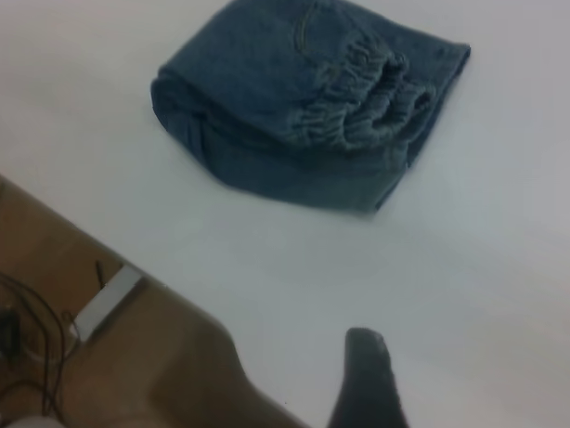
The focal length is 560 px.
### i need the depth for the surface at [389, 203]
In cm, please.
About 49.2 centimetres from the camera.

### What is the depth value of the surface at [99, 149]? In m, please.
Estimated at 0.563 metres.

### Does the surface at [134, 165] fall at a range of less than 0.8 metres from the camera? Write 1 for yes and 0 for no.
1

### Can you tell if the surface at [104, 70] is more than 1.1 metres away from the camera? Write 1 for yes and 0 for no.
0

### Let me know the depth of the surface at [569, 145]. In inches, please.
That's 20.0 inches.

